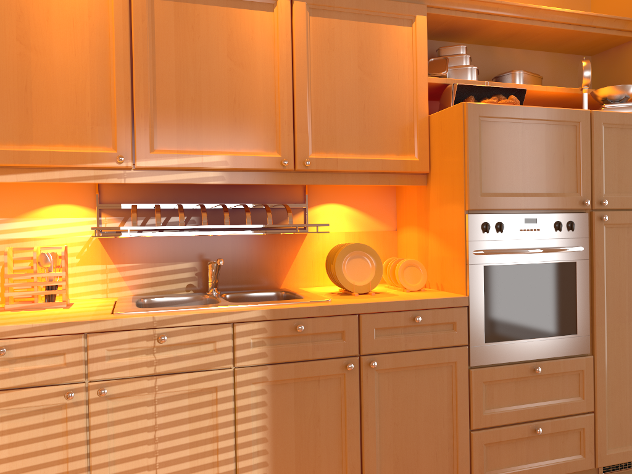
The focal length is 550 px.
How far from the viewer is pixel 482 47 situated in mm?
2793

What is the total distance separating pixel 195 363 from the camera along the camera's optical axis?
1.77 metres

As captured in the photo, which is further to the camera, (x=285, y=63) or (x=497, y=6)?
(x=497, y=6)

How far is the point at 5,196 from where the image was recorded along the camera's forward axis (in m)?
2.13

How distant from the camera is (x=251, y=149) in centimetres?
210

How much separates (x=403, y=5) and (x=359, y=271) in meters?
1.13

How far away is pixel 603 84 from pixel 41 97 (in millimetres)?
2722

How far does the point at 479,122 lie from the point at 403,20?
0.57 meters

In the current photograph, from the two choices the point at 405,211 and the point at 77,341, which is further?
the point at 405,211

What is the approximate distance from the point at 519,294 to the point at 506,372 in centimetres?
31

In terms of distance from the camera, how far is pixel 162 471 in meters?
1.75

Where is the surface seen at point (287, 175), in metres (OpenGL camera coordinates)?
(-0.11, 0.24, -2.17)

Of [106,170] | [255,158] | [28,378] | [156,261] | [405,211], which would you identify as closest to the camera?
[28,378]

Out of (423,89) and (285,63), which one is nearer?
(285,63)

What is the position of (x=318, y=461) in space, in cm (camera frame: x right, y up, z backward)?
(1, -78, -191)

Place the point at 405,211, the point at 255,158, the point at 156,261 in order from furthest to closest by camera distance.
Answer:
the point at 405,211 → the point at 156,261 → the point at 255,158

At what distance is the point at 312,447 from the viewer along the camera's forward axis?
6.24 feet

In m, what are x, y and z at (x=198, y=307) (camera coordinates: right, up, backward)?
(-0.39, -0.24, -1.84)

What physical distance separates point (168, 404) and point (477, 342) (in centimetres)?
115

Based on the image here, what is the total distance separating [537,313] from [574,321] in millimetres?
186

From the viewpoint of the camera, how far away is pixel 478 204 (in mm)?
2094

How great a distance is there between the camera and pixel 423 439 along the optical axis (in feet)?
6.68

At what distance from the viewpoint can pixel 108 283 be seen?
2242mm
